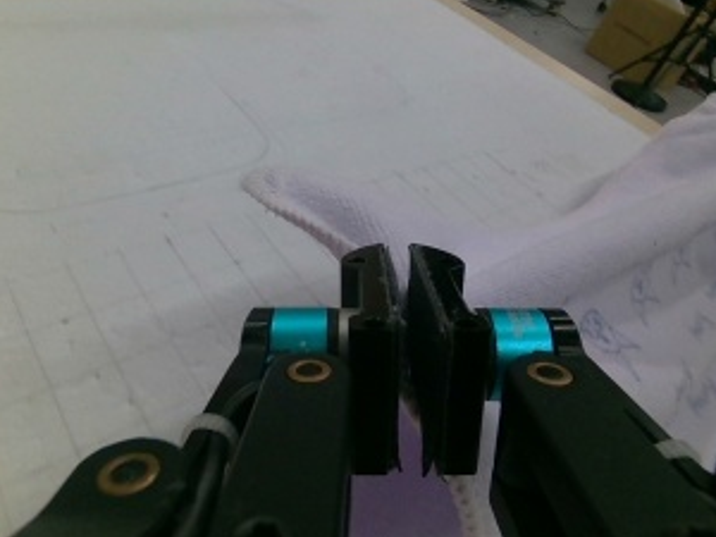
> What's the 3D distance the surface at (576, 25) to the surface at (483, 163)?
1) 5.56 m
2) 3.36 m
2
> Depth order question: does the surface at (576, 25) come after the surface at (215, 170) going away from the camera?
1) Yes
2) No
1
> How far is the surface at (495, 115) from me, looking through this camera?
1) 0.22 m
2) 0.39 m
2
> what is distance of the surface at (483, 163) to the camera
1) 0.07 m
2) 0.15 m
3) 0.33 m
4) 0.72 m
3
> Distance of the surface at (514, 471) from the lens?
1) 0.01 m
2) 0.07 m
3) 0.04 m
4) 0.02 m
2
